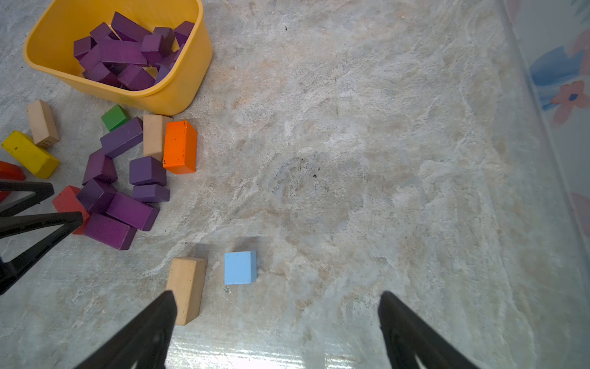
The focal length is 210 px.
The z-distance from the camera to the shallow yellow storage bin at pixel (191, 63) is 29.4cm.
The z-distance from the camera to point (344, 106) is 31.8cm.
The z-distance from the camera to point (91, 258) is 29.1cm.
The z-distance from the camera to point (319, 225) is 27.6cm.
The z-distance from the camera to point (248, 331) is 25.1cm.
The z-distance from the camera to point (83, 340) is 26.5cm.
